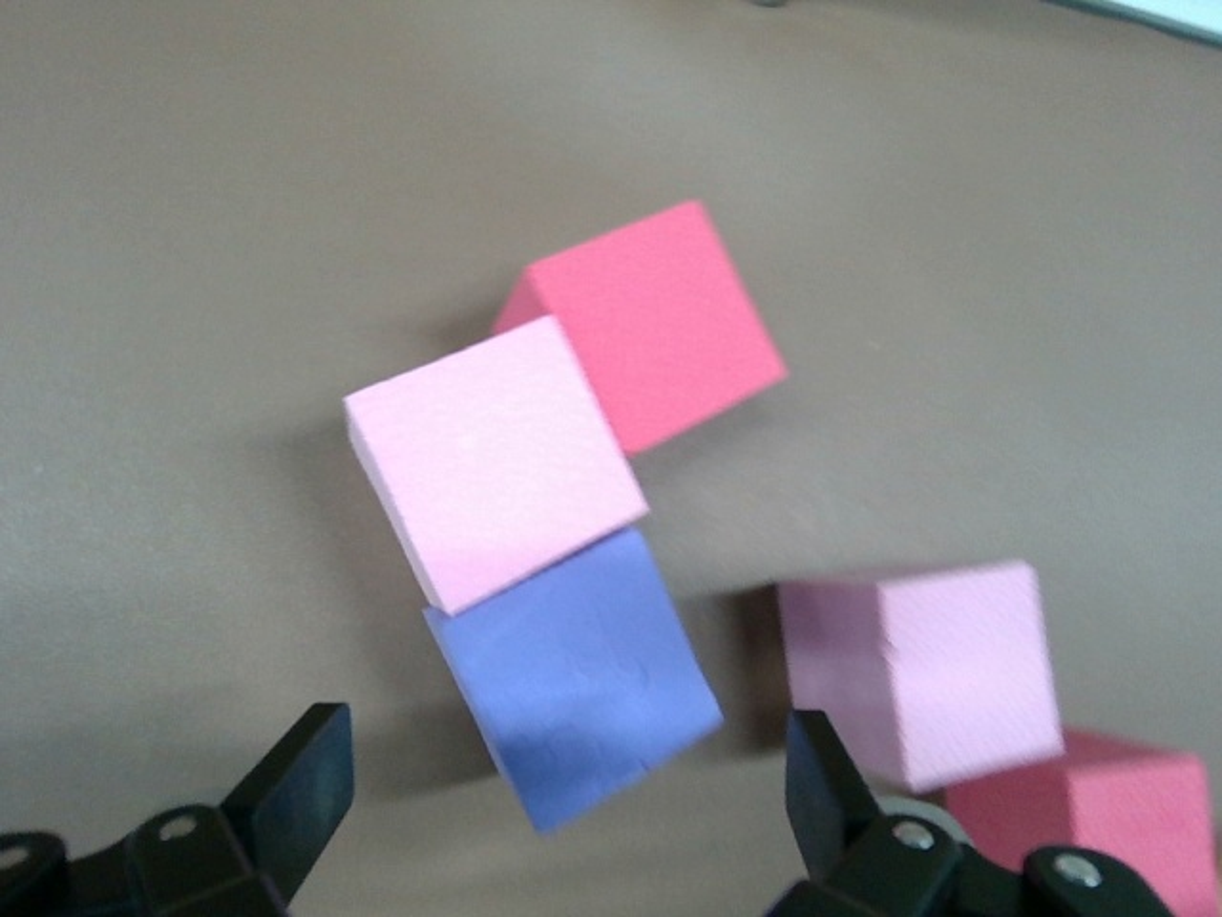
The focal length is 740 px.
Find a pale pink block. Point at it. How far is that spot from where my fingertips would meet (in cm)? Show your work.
Where the fingertips would meet: pixel (570, 747), depth ≈ 16.4 cm
Pale pink block: pixel (927, 667), depth ≈ 22.1 cm
Ahead = object depth - fingertip depth = 22.1 - 16.4 = 5.7 cm
Right of the fingertips ≈ 10.4 cm
Down from the fingertips ≈ -0.2 cm
Total distance = √(ahead² + right² + down²) = √(5.7² + 10.4² + (-0.2)²) = 11.9 cm
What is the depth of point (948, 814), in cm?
28.7
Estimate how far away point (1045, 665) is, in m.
0.234
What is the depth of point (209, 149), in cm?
24.0
